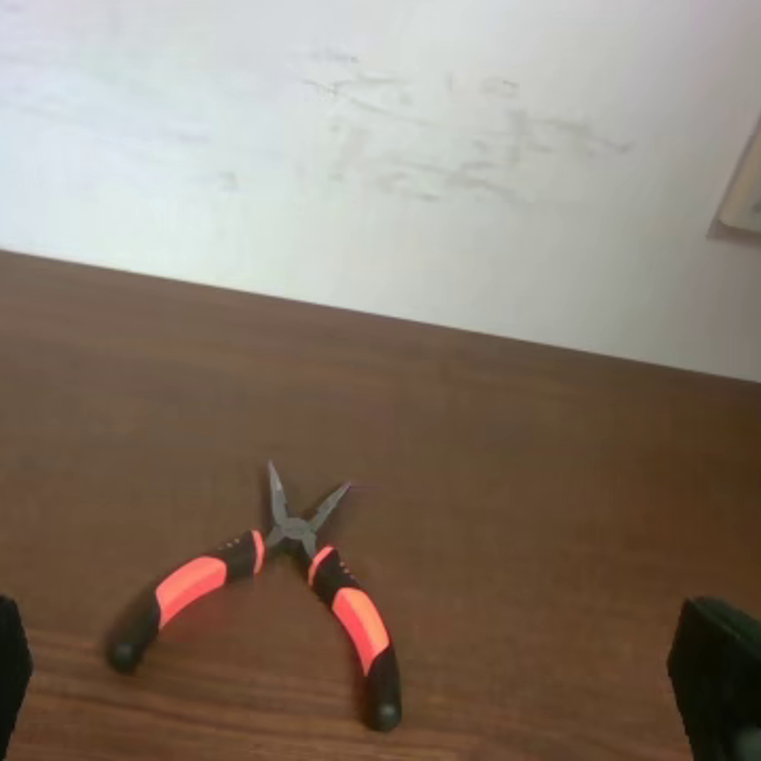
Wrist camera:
> you're the gripper. is the orange-handled pliers less than 100 millimetres from your fingertips?
1. Yes
2. No
2
